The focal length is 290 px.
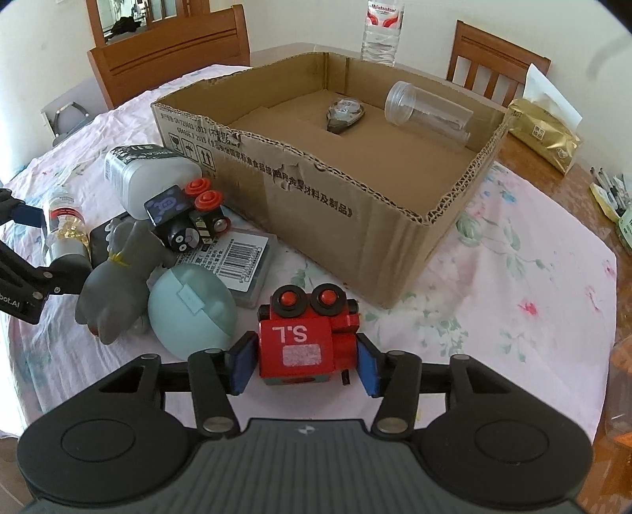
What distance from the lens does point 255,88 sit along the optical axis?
0.277 metres

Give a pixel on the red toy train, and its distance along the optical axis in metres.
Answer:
[306,342], 0.123 metres

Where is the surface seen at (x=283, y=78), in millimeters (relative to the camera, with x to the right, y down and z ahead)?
(-27, -229, 294)

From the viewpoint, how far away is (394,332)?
0.548ft

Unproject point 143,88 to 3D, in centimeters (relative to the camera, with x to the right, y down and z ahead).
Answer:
(-35.5, -40.2, 48.1)

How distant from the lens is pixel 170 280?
0.154 m

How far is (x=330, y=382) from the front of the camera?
151 millimetres

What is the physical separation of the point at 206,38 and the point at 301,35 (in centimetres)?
102.3

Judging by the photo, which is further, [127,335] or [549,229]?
[549,229]

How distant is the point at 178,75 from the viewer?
521 mm

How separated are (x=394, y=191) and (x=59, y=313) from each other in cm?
28.5

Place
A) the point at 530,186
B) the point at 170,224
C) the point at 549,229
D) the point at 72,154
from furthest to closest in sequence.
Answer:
the point at 72,154, the point at 530,186, the point at 549,229, the point at 170,224

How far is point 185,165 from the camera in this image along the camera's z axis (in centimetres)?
20.1

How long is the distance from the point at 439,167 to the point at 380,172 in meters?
0.065

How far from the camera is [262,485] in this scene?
4.0 centimetres

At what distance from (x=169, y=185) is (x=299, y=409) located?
17.4 cm

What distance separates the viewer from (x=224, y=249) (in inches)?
7.50

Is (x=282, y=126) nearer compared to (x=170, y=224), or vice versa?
(x=170, y=224)
